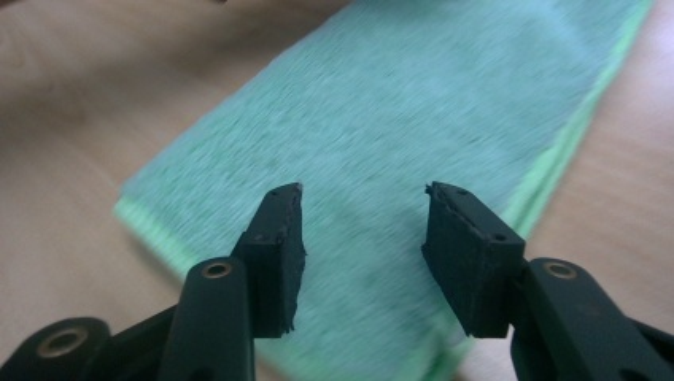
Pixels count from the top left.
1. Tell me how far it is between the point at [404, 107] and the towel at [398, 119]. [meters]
The towel at [398, 119] lies at a distance from the point at [404, 107] of about 0.008 m.
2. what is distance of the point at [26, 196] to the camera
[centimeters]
The point at [26, 196] has a depth from the camera of 15.2 cm.
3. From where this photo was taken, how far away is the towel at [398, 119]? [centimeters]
From the lens, the towel at [398, 119] is about 15.0 cm away.
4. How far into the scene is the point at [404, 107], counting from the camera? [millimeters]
Seen from the camera, the point at [404, 107] lies at a depth of 154 mm.
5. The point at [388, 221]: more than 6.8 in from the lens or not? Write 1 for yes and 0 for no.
0
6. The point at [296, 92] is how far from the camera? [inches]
The estimated depth of the point at [296, 92] from the camera is 6.4 in.
